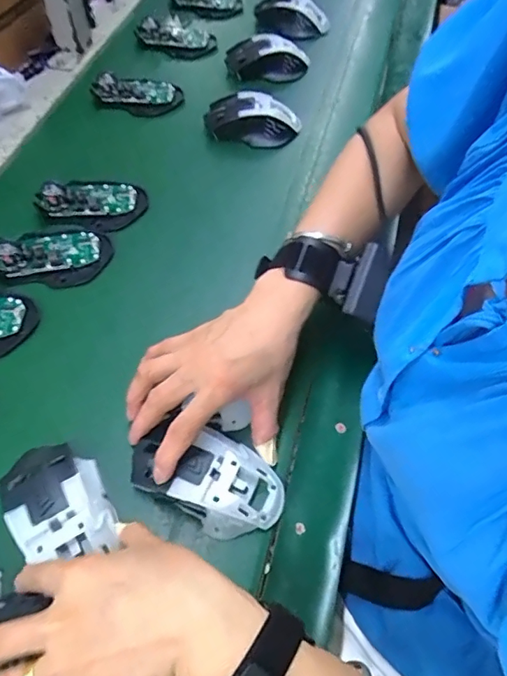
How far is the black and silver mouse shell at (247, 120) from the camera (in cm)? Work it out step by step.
Edge pixels: (206, 112), (300, 131)
Actual size ≈ 11.7 cm
Apparent size = √((300 − 206)² + (131 − 112)²) = 96 px
Focal length ≈ 500 px
Depth = focal length × actual size ÷ apparent size = 500 × 11.7 ÷ 96 = 60.9 cm
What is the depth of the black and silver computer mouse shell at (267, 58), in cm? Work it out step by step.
Edge pixels: (225, 55), (310, 60)
Actual size ≈ 11.5 cm
Apparent size = √((310 − 225)² + (60 − 55)²) = 85 px
Depth = focal length × actual size ÷ apparent size = 500 × 11.5 ÷ 85 = 67.6 cm
